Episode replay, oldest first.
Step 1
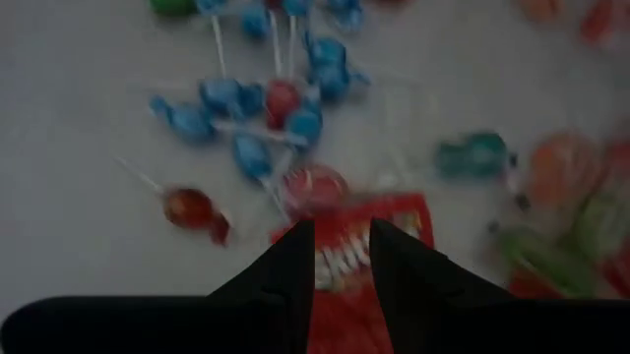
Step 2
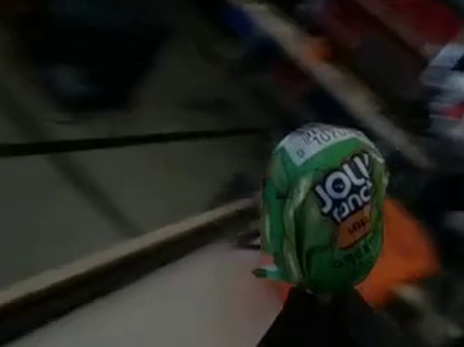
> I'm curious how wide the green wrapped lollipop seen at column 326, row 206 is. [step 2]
About 2.7 centimeters.
